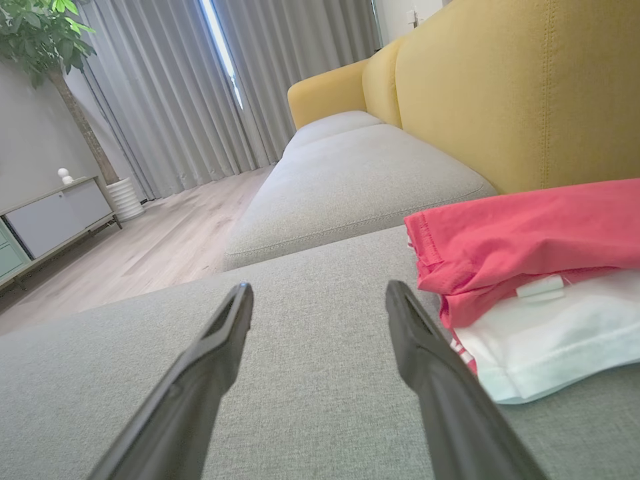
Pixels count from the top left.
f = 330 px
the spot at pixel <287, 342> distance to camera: 26.2 centimeters.
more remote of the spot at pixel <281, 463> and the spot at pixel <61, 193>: The spot at pixel <61, 193>.
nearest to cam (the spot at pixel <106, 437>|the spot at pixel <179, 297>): The spot at pixel <106, 437>.
